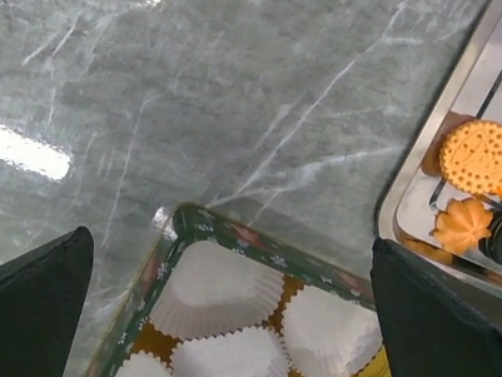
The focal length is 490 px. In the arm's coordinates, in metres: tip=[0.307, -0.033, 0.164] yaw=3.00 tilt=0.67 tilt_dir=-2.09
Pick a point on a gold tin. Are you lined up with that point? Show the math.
Gold tin: at (120, 322)
Where the gripper would land, going straight down: (171, 150)
Offset right in the picture ≈ -0.037 m
Offset up in the picture ≈ -0.102 m
Picture right, in the arm's axes = (cos(yaw), sin(yaw)) = (cos(3.00), sin(3.00)) = (-0.990, 0.141)
Picture up, in the arm's axes = (-sin(yaw), cos(yaw)) = (-0.141, -0.990)
Move = offset right × picture right + offset up × picture up = -0.037 × (-0.990, 0.141) + (-0.102) × (-0.141, -0.990) = (0.051, 0.096) m
Goal = tip + move = (0.307, -0.033) + (0.051, 0.096) = (0.358, 0.063) m
Length of the move = √(0.051² + 0.096²) = 0.109 m
Lined up (within 0.02 m)? 0.109 ≥ 0.02, so no
